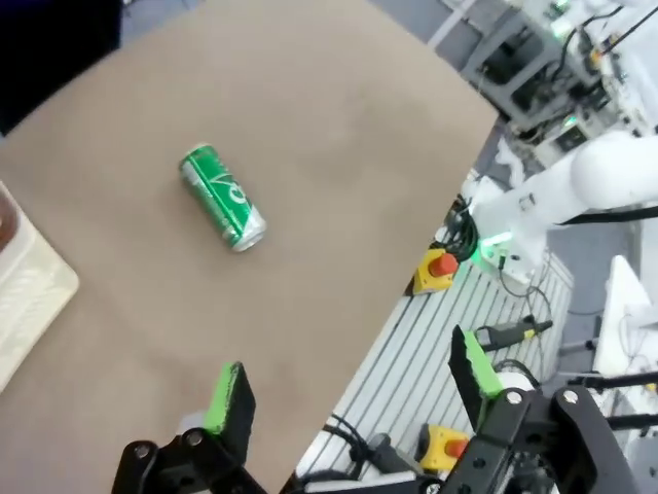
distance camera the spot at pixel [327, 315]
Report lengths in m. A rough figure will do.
0.48
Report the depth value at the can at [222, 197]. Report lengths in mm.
426
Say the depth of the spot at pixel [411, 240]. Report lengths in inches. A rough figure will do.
23
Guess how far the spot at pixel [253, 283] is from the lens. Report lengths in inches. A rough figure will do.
18
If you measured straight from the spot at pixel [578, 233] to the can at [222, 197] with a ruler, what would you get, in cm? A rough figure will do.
288
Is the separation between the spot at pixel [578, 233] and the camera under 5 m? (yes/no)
Yes
